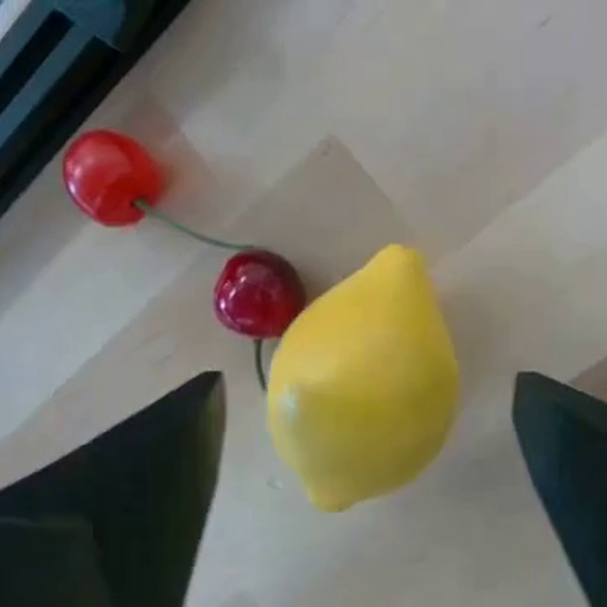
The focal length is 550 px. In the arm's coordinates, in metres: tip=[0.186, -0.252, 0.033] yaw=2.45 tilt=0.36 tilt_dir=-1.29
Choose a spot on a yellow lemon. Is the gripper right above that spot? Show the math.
Yellow lemon: at (363, 375)
Where the gripper would land: (389, 395)
Error right in the image ≈ -0.005 m
Error up in the image ≈ 0.003 m
Image right, in the arm's axes = (cos(yaw), sin(yaw)) = (cos(2.45), sin(2.45)) = (-0.770, 0.638)
Image up, in the arm's axes = (-sin(yaw), cos(yaw)) = (-0.638, -0.770)
Move = error right × image right + error up × image up = -0.005 × (-0.770, 0.638) + 0.003 × (-0.638, -0.770) = (0.002, -0.005) m
Target = tip + move = (0.186, -0.252) + (0.002, -0.005) = (0.188, -0.257) m
Length of the move = √(0.002² + (-0.005)²) = 0.005 m
Lined up (within 0.02 m)? 0.005 < 0.02, so yes
